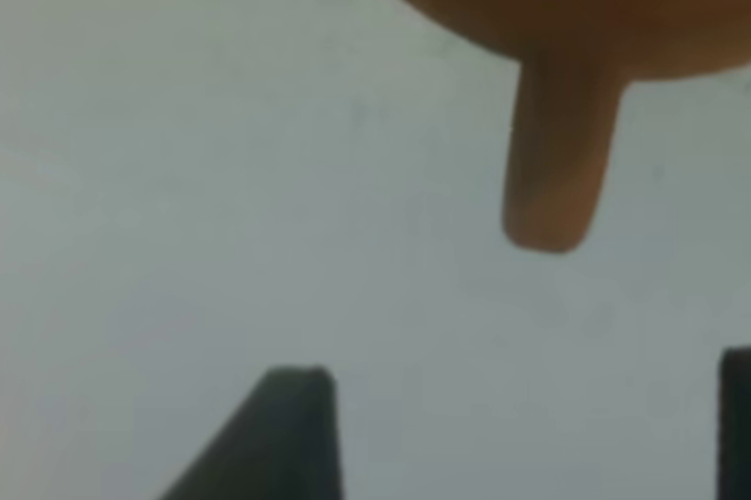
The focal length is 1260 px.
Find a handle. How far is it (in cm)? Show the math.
Location: (567, 99)
Edge pixels: (510, 147), (605, 163)
Apparent size = sqrt((605 - 510)^2 + (163 - 147)^2) = 96 px
Actual size ≈ 1.2 cm
Depth = focal length * actual size / apparent size = 1260 * 1.2 / 96 = 15.8 cm
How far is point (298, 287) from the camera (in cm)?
25.1
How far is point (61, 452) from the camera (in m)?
0.281
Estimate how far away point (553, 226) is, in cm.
16.3
